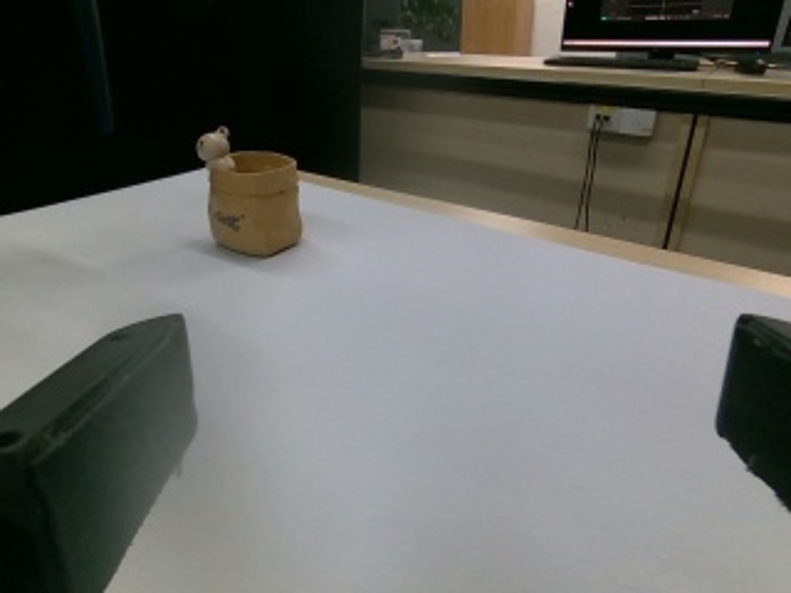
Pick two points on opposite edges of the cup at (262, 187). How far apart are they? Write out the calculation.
Real size ≈ 7.6 cm
Endpoints: (209, 197), (297, 182)
Apparent size = sqrt((297 - 209)^2 + (197 - 182)^2) = 89 px
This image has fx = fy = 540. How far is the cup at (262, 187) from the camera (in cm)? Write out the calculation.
Depth = focal length * real size / apparent size = 540 * 7.6 / 89 = 46.1 cm
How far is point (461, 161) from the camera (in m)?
1.76
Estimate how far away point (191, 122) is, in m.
1.13
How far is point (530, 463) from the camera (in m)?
0.26
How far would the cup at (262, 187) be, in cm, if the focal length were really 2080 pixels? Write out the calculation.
Depth = focal length * real size / apparent size = 2080 * 7.6 / 89 = 177.6 cm
